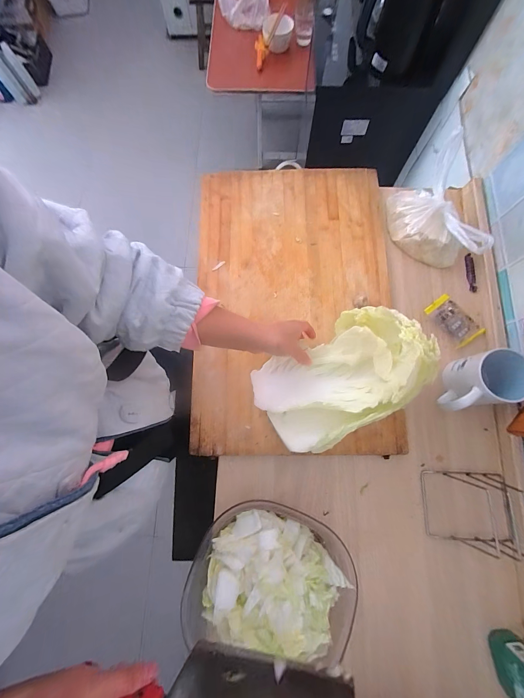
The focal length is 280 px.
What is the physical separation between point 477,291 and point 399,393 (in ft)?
1.130

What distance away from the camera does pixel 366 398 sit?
41.4 centimetres

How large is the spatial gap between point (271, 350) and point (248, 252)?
24.5 centimetres

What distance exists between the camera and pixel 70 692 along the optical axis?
0.238 m

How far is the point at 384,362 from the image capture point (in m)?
0.422

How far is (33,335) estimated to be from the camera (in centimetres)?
15.5

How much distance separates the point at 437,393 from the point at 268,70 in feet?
4.112

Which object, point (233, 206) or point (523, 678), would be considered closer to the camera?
point (523, 678)

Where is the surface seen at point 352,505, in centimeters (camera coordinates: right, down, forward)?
(15.1, 26.1, 46.2)

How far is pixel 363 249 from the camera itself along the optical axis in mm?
535

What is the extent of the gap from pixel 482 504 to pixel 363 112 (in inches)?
35.93

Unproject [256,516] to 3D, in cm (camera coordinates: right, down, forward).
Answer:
(-0.8, 24.0, 39.7)

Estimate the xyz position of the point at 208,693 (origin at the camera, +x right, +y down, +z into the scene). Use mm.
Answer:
(-49, 316, 254)

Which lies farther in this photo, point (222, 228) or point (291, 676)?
point (222, 228)

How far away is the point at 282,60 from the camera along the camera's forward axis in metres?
1.029

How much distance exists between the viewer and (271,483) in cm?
46.7

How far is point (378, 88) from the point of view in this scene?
2.192ft

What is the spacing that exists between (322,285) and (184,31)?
6.777ft

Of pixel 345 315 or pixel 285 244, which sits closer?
pixel 345 315

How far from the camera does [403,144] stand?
803 mm

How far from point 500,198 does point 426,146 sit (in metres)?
0.379

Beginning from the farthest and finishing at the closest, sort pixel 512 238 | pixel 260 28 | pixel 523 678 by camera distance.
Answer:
1. pixel 260 28
2. pixel 512 238
3. pixel 523 678

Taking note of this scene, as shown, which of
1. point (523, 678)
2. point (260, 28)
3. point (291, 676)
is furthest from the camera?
point (260, 28)
